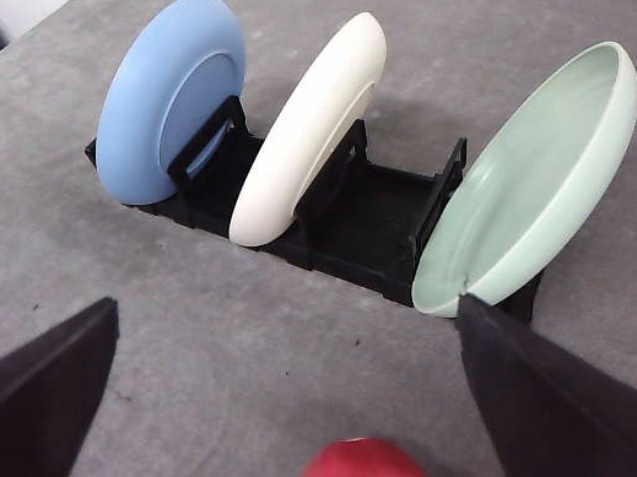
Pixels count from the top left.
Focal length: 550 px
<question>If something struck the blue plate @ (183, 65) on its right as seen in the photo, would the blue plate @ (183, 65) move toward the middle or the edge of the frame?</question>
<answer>the edge</answer>
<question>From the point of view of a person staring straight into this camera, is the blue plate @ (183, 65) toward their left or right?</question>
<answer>right</answer>
